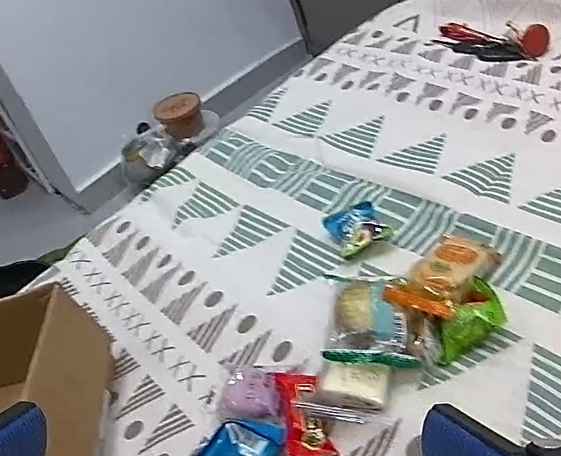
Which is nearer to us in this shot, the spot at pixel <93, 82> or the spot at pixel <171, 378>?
the spot at pixel <171, 378>

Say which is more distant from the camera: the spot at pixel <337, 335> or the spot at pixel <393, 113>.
the spot at pixel <393, 113>

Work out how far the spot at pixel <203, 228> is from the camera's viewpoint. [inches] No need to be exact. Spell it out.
twenty-three inches

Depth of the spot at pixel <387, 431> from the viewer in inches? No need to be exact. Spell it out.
thirteen inches

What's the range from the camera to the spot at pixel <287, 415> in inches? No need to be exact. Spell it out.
fourteen inches

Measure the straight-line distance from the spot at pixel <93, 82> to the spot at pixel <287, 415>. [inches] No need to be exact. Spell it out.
fifty-three inches

